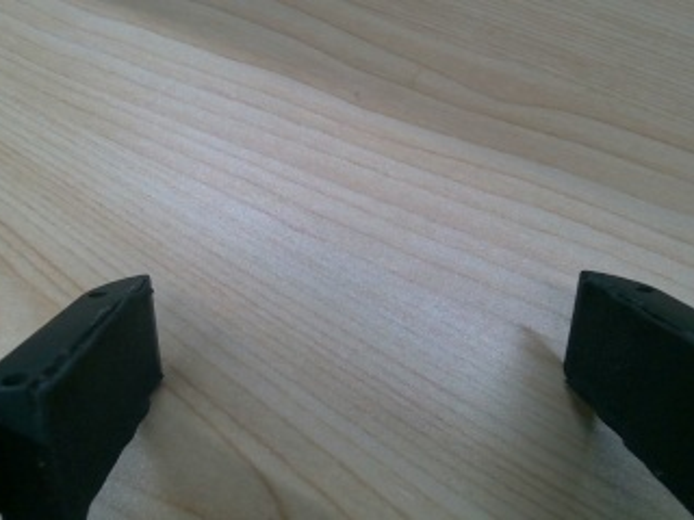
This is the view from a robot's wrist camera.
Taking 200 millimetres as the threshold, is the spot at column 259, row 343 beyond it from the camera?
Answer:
No
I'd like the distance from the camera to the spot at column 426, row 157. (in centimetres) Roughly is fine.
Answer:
13
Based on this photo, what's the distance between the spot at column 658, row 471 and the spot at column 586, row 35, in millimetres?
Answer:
139
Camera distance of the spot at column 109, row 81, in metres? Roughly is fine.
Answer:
0.14
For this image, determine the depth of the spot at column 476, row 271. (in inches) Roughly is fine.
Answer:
4
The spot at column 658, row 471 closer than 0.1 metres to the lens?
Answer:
Yes
